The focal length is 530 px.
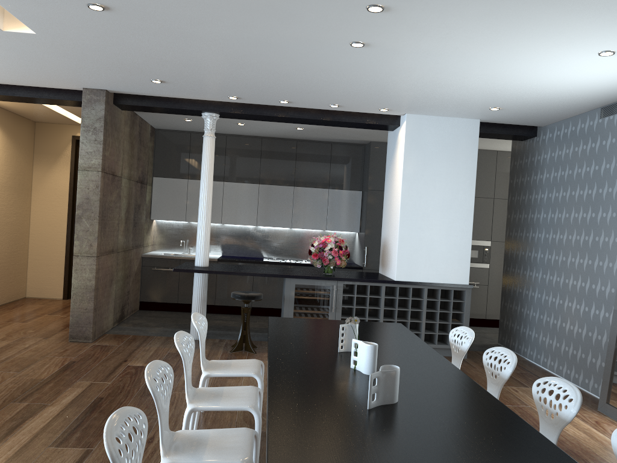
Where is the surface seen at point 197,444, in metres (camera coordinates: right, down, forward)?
(-0.56, 1.07, 2.69)

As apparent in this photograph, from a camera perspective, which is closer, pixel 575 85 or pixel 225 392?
pixel 225 392

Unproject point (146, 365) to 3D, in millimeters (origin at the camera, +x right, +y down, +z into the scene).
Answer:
(-1690, 1389, 5562)

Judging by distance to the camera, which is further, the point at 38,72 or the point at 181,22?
the point at 38,72

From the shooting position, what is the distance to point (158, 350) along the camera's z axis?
20.3 feet

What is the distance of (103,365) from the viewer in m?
5.44

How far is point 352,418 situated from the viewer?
237cm

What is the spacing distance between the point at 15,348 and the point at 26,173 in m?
4.00

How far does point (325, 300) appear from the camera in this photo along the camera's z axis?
21.6ft

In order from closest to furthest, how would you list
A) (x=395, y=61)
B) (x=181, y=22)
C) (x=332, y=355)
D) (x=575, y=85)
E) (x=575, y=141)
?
(x=332, y=355), (x=181, y=22), (x=395, y=61), (x=575, y=85), (x=575, y=141)

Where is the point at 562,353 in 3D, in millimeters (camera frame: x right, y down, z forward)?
(2890, 1389, 6081)

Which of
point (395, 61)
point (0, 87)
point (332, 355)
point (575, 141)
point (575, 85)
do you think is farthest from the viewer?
point (0, 87)

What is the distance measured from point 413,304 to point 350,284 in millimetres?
964

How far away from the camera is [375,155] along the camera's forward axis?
883 centimetres

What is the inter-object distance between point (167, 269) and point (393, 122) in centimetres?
430

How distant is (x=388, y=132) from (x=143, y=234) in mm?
4201

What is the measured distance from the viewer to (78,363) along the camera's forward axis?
5.47 metres

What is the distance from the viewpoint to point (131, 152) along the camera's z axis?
758 centimetres

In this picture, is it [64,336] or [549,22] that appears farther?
[64,336]

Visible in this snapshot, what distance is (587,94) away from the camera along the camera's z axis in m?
5.18

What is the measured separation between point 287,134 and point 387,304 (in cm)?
340

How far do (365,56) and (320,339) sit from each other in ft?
7.69

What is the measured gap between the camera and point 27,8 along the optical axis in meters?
3.84
